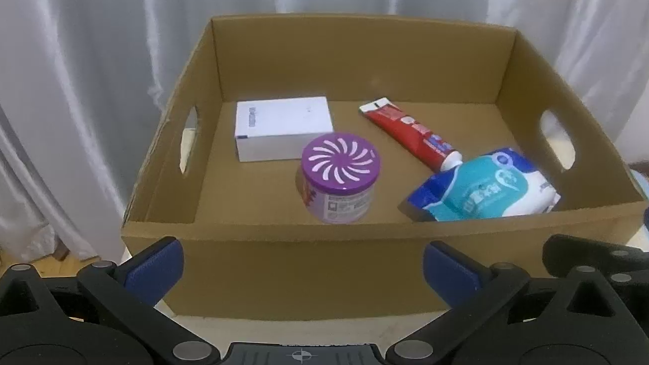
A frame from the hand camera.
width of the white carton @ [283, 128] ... 0.09 metres
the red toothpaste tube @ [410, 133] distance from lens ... 0.35 metres
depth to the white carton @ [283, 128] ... 0.33 metres
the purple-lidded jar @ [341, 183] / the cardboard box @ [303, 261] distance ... 0.08 metres
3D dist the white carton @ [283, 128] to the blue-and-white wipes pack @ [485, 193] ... 0.18 metres
